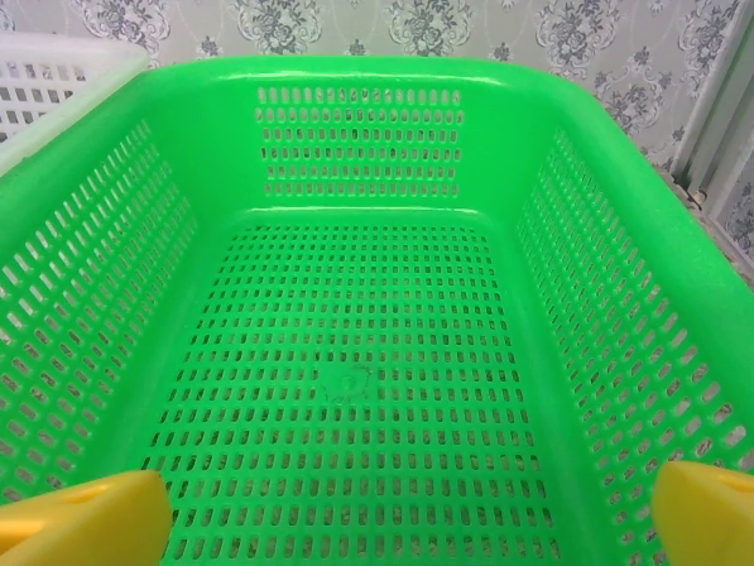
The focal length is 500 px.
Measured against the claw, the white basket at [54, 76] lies left.
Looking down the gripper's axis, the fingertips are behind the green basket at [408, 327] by 0.166 metres.
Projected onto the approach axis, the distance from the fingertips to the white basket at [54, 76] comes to 0.268 metres.
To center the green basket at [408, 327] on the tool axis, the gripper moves 0.001 metres to the right and 0.053 metres down.
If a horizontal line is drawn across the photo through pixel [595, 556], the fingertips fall above it.
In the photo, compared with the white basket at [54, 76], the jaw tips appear lower.
